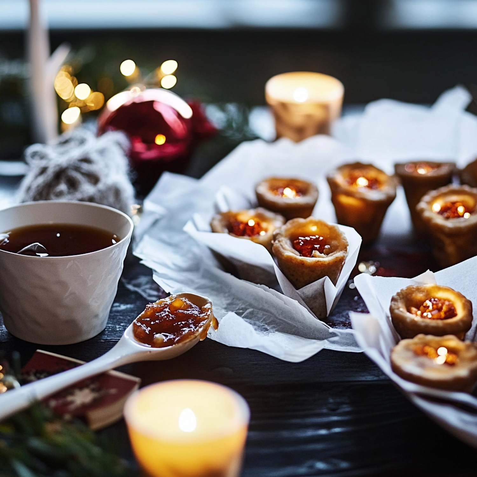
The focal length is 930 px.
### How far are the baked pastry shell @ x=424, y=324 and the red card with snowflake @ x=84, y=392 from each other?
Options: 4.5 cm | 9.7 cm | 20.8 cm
20.8 cm

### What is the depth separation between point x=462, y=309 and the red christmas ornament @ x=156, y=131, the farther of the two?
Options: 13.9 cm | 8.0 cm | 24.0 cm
24.0 cm

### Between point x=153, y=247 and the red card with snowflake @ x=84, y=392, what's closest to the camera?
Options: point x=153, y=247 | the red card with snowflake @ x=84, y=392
the red card with snowflake @ x=84, y=392

